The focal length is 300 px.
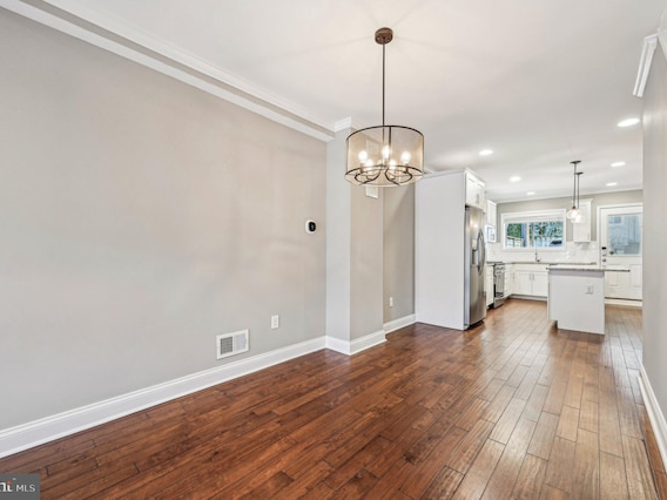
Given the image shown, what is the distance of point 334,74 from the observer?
2545 mm

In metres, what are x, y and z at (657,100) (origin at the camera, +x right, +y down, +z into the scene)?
(2.31, -1.07, 2.11)

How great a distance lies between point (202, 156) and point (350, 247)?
1.76 m

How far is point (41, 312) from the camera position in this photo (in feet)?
6.00

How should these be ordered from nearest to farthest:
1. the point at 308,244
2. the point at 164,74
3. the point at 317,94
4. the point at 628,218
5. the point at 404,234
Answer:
the point at 164,74
the point at 317,94
the point at 308,244
the point at 404,234
the point at 628,218

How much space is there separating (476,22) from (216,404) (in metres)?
3.30

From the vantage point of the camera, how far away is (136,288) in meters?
2.19

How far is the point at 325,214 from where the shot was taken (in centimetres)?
363

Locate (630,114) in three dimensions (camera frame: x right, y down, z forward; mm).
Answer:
(3222, -1474, 3223)

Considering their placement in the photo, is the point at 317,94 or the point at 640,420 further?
the point at 317,94

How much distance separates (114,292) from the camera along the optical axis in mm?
2087

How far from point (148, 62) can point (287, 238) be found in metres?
1.84

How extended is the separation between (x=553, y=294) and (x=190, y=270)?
5091mm

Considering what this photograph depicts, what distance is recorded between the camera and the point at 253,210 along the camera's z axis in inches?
115

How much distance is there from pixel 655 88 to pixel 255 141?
10.5 ft

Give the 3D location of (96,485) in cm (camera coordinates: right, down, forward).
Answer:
(-120, 119, 151)

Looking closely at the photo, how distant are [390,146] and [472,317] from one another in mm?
3562

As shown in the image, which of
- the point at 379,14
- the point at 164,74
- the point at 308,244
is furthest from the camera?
the point at 308,244

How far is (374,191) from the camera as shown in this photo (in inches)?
148

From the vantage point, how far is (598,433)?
1.95m

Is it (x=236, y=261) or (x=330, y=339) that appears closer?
(x=236, y=261)

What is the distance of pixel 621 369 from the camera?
3.00 metres

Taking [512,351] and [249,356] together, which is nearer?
[249,356]
